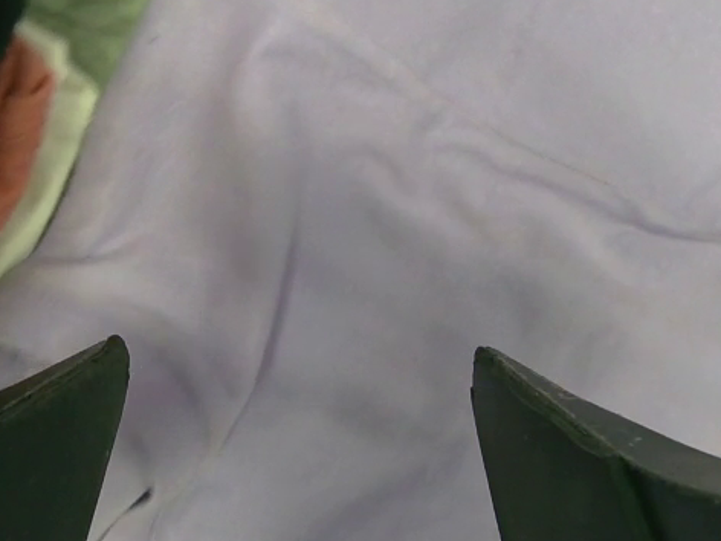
Query: what's the real distance the spot at pixel (x=236, y=210) to the spot at pixel (x=283, y=456)
I need it in mm. Digits only.
Result: 89
Query: how far away is the spot at pixel (x=286, y=20) from the camera in this shot
I need it in mm. Digits only.
Result: 192
Query: The spot at pixel (x=436, y=179) from the spot at pixel (x=179, y=136), distance (mm)? Digits only.
Result: 87
Query: Can you tell how far the spot at pixel (x=283, y=456) is from the camera (mm)? Digits only.
Result: 212
Query: Estimate how far the spot at pixel (x=43, y=220) lies from the spot at pixel (x=286, y=20) in the physical scene. I need it in mm. Digits only.
Result: 100
